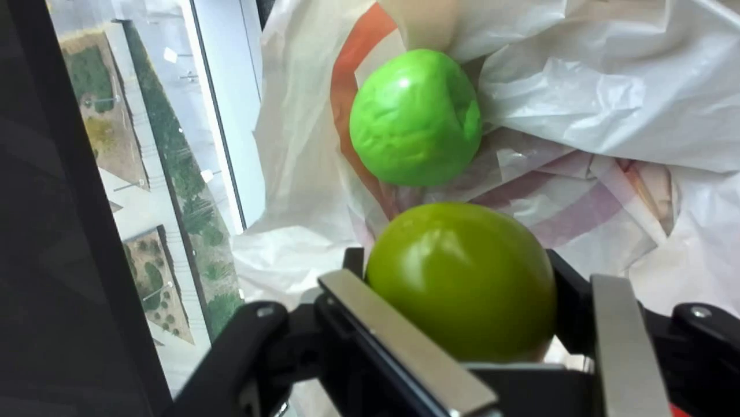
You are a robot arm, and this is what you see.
- At a constant speed, which of the olive-green round fruit at x=462, y=273 or the bright-green apple-like fruit at x=415, y=119 would the camera reach sooner if heading straight for it?
- The olive-green round fruit.
- With two side-by-side cameras at this spot, which would have the bigger pixel offset between views: the bright-green apple-like fruit at x=415, y=119 or the olive-green round fruit at x=462, y=273?
- The olive-green round fruit.
